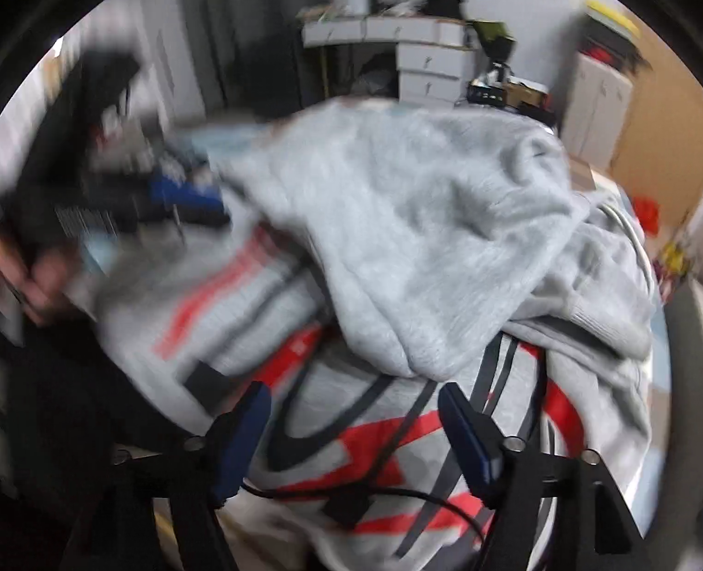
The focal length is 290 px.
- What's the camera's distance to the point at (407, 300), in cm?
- 15.5 cm.
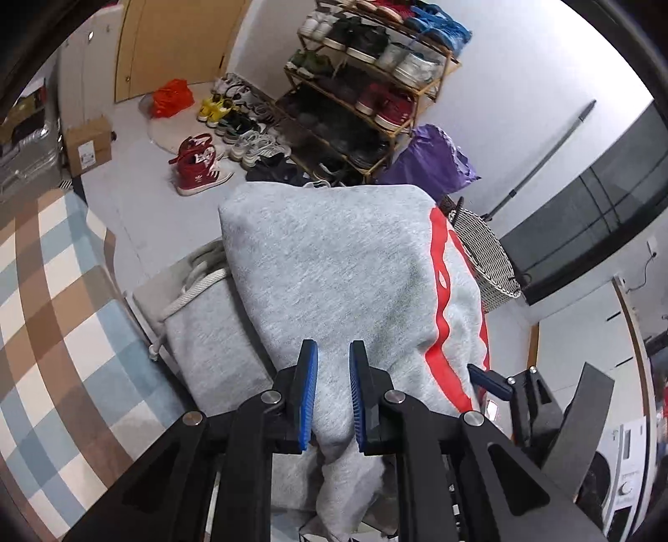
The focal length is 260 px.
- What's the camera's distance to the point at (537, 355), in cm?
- 105.9 cm.
